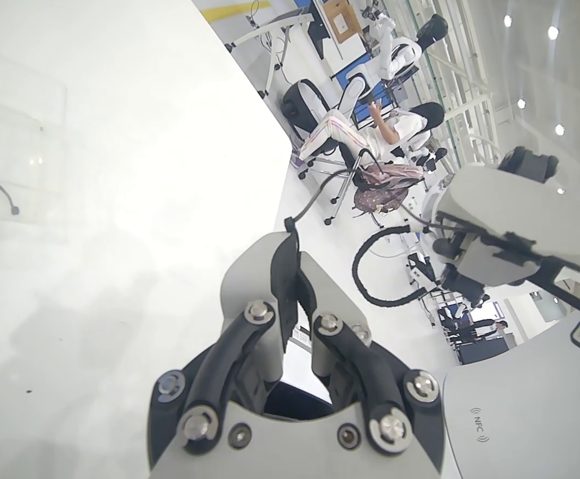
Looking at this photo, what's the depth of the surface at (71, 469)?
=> about 13.6 cm
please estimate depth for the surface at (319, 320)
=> about 8.3 cm
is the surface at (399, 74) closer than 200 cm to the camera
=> no
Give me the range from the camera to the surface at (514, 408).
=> about 26.8 cm
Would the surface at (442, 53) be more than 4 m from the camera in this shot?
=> yes
